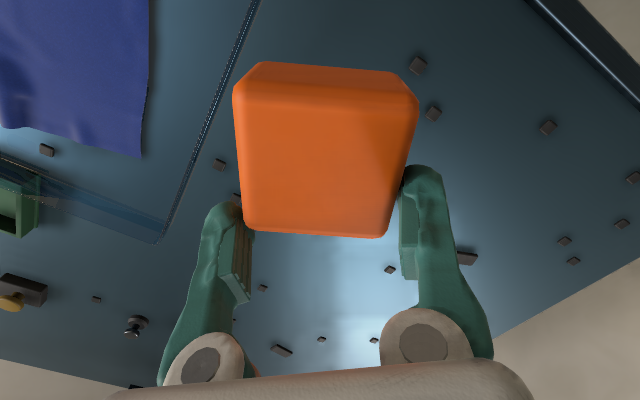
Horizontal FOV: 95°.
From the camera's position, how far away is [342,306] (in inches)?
25.39

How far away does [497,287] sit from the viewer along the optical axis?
600 mm

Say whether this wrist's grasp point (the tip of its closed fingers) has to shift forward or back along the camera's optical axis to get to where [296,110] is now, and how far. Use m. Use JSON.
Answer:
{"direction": "back", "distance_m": 0.038}

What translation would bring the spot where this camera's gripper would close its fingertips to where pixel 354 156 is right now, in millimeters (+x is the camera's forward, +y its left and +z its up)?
(-30, -11, 16)

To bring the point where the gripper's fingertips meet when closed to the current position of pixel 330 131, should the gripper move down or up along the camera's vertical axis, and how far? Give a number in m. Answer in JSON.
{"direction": "up", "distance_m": 0.023}

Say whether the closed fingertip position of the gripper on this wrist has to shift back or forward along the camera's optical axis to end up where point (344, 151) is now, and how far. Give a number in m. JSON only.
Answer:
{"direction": "back", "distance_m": 0.031}

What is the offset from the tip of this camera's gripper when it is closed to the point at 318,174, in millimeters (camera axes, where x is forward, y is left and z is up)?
(-26, 1, 11)

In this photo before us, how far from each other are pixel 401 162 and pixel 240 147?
0.052 meters

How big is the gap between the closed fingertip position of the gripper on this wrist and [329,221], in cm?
1.6

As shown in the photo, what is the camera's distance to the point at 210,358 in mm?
68

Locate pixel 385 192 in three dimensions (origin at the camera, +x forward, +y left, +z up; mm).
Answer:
(101, -23, 3)

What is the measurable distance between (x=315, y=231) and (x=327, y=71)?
0.058 meters

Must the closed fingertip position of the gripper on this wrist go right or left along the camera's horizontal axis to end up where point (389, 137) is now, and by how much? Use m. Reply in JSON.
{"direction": "right", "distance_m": 0.021}

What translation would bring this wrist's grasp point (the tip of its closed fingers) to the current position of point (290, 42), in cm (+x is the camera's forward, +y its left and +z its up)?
(22.4, 3.6, 19.0)

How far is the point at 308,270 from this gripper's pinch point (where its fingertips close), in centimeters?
47.6

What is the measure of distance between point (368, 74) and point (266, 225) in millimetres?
66

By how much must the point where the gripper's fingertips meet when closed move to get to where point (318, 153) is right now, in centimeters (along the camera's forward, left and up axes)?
(-3.0, 0.1, 1.7)

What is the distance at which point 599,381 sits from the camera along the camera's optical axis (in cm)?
158.1

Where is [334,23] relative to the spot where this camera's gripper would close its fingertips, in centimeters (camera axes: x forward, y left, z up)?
(21.2, -1.6, 20.5)

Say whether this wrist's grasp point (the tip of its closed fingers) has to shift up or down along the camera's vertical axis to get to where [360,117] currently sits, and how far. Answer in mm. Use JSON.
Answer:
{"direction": "up", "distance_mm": 27}
